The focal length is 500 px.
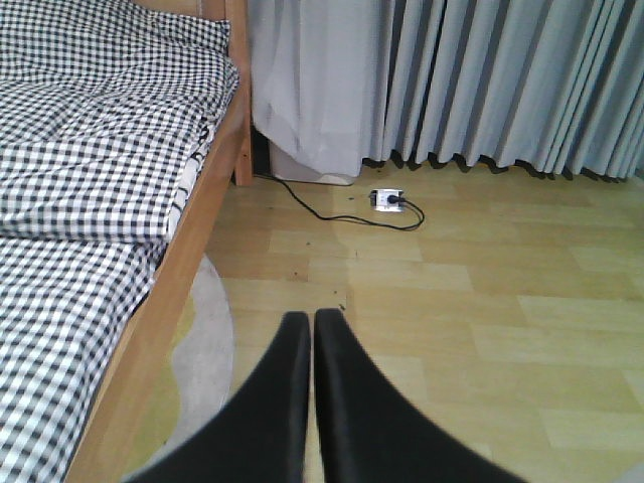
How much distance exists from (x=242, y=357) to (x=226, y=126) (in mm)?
628

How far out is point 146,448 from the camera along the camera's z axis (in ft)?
3.389

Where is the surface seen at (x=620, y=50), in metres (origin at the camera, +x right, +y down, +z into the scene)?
(1.079, -0.595, 1.758)

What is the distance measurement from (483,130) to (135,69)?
51.26 inches

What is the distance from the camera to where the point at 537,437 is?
43.74 inches

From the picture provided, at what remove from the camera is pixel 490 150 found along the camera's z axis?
2069 mm

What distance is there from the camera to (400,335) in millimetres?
1336

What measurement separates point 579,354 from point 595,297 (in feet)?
0.864

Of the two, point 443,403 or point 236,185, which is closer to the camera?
point 443,403

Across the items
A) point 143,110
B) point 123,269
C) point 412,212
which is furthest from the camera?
point 412,212

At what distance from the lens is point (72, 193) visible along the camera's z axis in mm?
814

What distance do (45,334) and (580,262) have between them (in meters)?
1.553

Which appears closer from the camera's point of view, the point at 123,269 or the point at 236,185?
the point at 123,269

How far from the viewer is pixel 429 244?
167.4 cm

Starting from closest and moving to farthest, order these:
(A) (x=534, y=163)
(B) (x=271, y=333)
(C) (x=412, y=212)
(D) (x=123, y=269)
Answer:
1. (D) (x=123, y=269)
2. (B) (x=271, y=333)
3. (C) (x=412, y=212)
4. (A) (x=534, y=163)

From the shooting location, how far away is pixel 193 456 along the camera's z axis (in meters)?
0.064

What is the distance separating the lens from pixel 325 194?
1898mm

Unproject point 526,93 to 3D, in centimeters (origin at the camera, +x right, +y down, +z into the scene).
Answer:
(79.8, -47.5, 186.8)

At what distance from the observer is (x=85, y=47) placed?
1.359 meters

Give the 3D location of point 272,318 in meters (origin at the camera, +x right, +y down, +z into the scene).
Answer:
(-0.108, 0.267, 1.363)

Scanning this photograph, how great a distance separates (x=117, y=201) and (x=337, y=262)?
2.842 ft

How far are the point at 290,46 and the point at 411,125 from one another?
581 millimetres

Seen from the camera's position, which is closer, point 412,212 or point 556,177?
point 412,212
